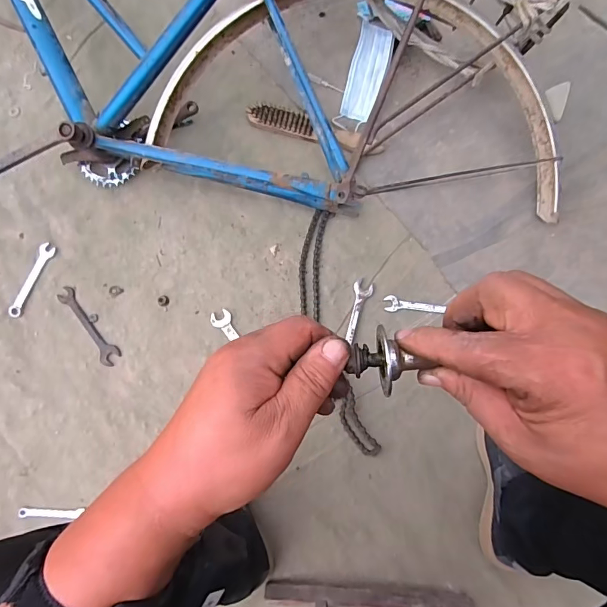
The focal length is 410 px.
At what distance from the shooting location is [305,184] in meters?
0.610

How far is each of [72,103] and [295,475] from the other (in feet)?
2.369

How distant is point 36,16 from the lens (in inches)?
25.90

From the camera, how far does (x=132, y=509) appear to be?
200mm

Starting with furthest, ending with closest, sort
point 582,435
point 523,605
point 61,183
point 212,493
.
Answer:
point 61,183
point 523,605
point 212,493
point 582,435

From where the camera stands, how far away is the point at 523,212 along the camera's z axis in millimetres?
744

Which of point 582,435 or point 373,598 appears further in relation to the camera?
point 373,598

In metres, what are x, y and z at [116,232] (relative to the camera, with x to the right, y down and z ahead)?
(-0.345, -0.130, 0.750)

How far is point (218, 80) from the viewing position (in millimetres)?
777

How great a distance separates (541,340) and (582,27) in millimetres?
938

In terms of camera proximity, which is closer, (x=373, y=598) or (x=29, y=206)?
(x=373, y=598)

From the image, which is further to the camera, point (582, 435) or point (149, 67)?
point (149, 67)

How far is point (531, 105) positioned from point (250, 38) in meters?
0.533

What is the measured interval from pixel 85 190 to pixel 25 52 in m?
0.304

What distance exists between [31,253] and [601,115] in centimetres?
110.1

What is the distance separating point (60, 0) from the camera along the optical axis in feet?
2.598

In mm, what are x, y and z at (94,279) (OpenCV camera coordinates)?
(-381, -44, 740)

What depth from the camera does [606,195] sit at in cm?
77.3

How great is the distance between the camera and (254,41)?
79.2cm

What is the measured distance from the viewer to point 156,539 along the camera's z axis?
0.646 ft

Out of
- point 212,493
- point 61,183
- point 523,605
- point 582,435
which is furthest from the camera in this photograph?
point 61,183

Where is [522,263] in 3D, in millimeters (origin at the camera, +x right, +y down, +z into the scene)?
(397, -73, 738)

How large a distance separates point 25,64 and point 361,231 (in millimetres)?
719
